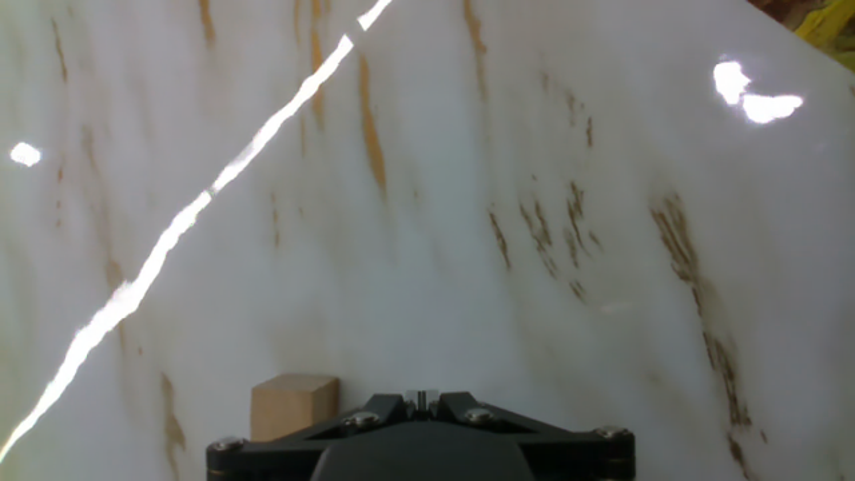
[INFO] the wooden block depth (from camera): 26.7 centimeters
